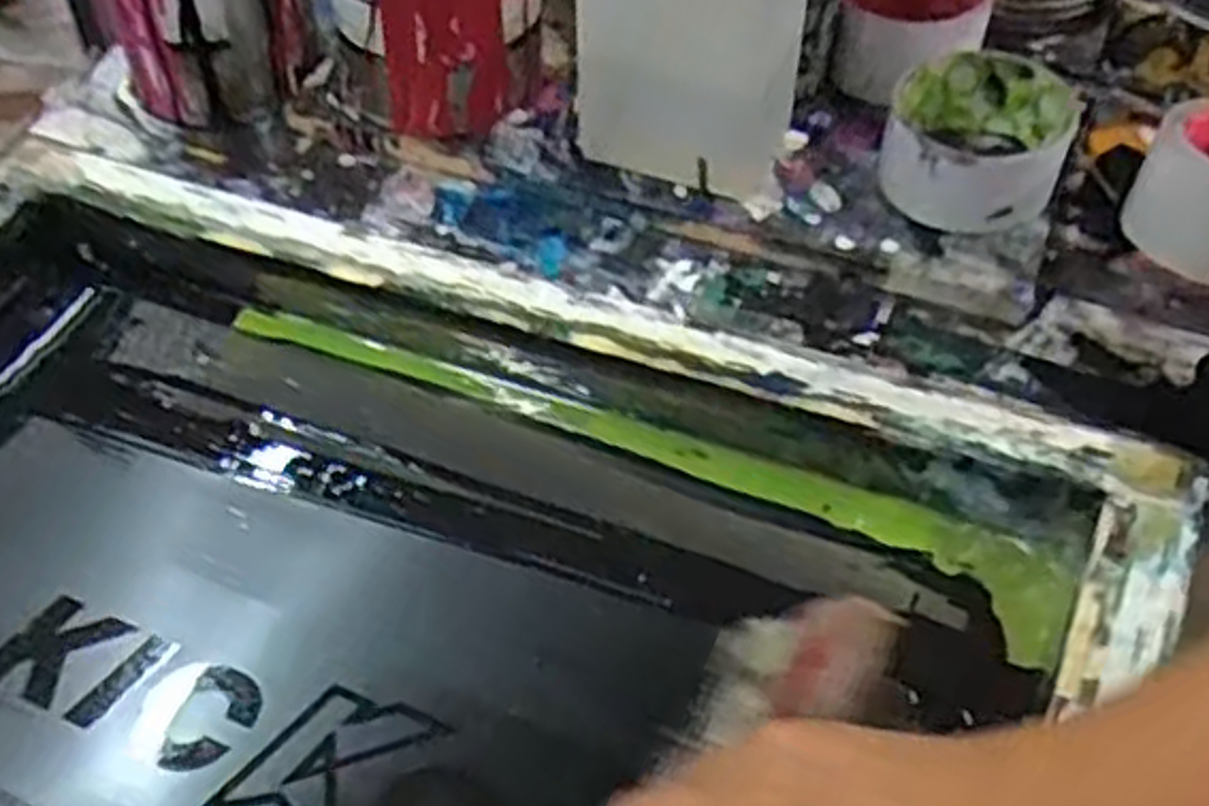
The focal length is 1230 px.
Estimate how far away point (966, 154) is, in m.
0.573
